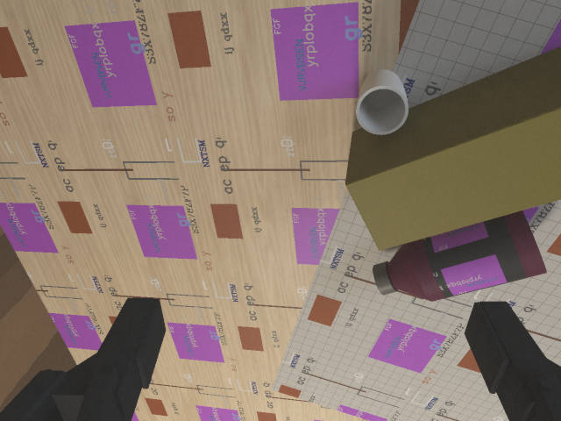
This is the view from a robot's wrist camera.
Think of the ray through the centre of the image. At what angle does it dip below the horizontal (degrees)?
55
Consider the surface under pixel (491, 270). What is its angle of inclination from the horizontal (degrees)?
6
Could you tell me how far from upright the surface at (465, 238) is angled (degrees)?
25
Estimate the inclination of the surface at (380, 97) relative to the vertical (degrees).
90
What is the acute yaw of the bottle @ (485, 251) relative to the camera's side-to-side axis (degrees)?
31
